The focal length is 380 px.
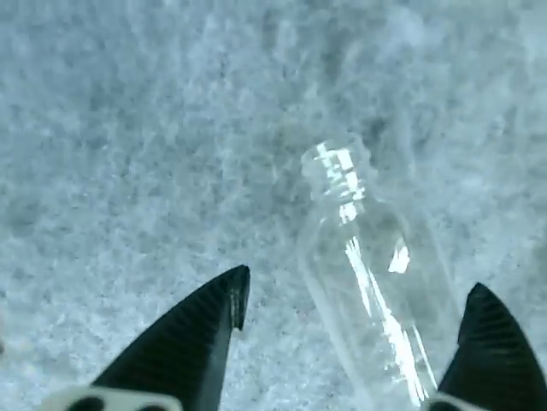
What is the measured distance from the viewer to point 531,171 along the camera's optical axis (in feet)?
0.41

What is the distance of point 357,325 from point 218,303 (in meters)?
0.06

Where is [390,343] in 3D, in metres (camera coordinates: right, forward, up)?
(0.041, 0.147, -0.052)

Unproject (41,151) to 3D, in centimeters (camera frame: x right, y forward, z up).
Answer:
(-8.0, 12.8, 1.8)

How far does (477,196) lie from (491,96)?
32mm

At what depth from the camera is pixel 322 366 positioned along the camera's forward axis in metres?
0.16

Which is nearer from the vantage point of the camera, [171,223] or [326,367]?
[171,223]

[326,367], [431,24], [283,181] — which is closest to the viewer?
[431,24]

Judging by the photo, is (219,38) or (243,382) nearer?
(219,38)

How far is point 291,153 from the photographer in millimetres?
125

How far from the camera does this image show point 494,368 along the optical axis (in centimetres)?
8.4

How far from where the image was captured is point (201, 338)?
0.09 metres

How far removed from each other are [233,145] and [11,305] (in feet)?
0.37

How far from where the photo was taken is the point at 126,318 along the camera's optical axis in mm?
155

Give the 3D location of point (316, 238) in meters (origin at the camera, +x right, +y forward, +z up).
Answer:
(0.012, 0.137, -0.012)

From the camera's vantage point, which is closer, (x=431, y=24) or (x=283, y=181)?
(x=431, y=24)

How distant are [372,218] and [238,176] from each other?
47mm

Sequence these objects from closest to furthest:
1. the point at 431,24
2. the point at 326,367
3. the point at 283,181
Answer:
the point at 431,24, the point at 283,181, the point at 326,367

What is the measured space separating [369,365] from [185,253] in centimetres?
8.5

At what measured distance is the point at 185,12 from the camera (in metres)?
0.11

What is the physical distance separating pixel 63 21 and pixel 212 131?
0.169 ft

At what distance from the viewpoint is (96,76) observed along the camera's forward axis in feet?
0.39

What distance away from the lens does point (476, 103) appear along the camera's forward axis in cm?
11.6
